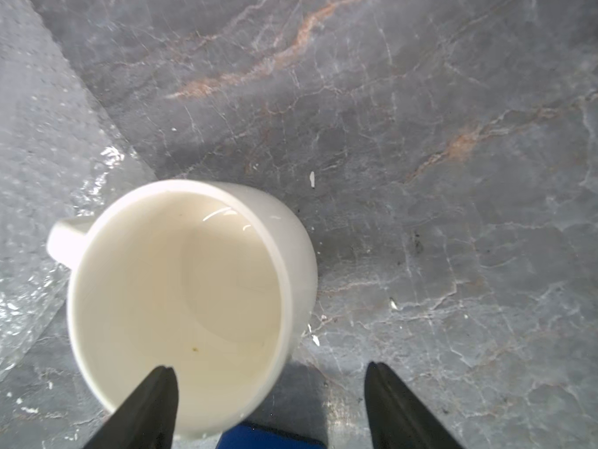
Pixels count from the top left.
Input: What's the distance between the point at (588, 157) and the tabletop seen at (496, 177)?
Output: 0.045m
Input: What's the distance between the point at (536, 413) and the point at (399, 443)?
Output: 0.140m
Input: What's the distance between the point at (516, 94) and the point at (591, 246)?
Output: 0.084m
